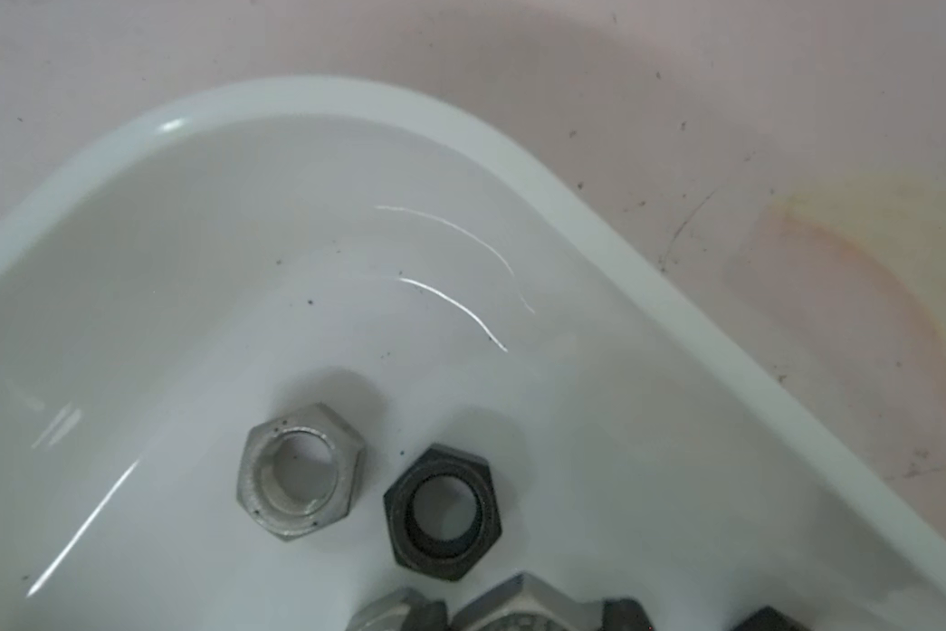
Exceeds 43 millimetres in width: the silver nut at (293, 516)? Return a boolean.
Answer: false
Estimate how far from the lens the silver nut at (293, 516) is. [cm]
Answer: 13.0 centimetres
